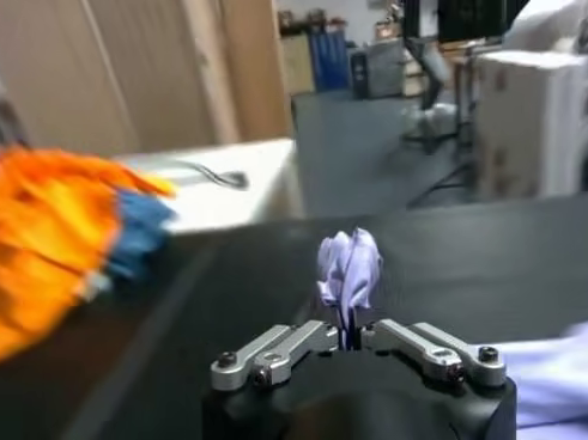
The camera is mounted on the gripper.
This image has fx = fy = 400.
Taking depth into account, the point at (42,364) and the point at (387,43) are 19.8 feet apart.
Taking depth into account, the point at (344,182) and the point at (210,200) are 7.6 feet apart.
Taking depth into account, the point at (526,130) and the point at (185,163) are 3.7 feet apart.
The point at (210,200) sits 2.7 feet from the camera.
